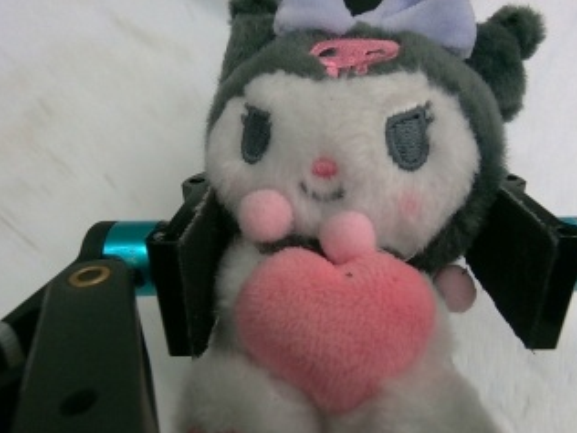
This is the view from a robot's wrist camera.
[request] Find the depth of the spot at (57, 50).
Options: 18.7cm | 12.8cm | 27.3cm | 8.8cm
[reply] 18.7cm
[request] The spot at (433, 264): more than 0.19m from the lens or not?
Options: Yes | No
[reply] No
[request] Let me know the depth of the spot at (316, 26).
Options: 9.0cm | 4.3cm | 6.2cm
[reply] 9.0cm
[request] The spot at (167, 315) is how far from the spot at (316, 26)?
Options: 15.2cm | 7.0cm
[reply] 7.0cm
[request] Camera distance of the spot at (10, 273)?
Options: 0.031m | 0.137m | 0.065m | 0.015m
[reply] 0.137m
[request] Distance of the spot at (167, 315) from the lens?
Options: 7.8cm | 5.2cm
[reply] 7.8cm
